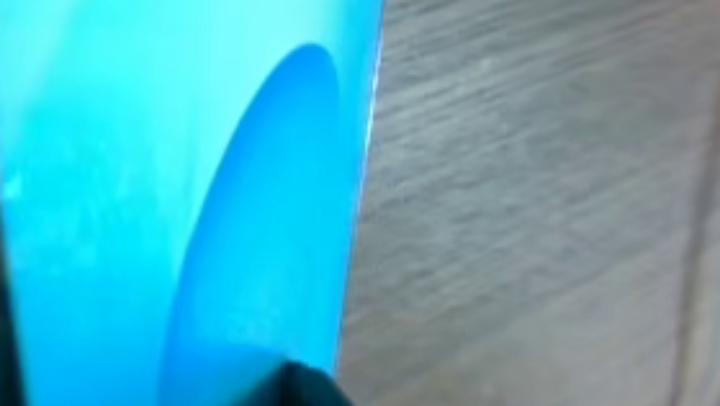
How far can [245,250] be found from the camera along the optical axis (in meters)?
0.09

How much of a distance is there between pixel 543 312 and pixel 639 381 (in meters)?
0.07

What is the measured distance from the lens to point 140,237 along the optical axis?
0.07 meters

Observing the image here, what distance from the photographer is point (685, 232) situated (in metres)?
0.20

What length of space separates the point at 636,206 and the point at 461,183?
2.27 inches

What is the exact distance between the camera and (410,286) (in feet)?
0.47

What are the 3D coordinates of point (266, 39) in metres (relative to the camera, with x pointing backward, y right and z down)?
(-0.077, -0.009, -0.015)

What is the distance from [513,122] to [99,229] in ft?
0.29

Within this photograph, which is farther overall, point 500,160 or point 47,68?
point 500,160

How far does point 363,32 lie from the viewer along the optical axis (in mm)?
98

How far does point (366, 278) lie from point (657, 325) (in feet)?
0.37

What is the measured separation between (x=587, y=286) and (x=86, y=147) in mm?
144

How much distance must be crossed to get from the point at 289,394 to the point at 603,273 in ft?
0.35

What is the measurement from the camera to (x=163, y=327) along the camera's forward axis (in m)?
0.07

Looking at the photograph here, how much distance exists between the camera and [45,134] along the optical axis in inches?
2.14

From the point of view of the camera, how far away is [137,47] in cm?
6.0

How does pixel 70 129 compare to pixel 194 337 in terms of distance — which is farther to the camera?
pixel 194 337

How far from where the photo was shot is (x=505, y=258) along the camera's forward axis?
15.8cm

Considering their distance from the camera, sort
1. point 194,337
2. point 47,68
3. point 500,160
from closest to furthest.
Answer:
point 47,68 < point 194,337 < point 500,160

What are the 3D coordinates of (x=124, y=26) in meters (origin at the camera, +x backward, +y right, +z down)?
(-0.058, -0.017, -0.013)

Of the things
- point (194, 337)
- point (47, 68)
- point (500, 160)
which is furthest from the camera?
point (500, 160)

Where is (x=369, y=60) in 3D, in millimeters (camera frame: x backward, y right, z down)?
(-104, 1, -18)

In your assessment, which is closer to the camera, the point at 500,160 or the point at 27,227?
the point at 27,227
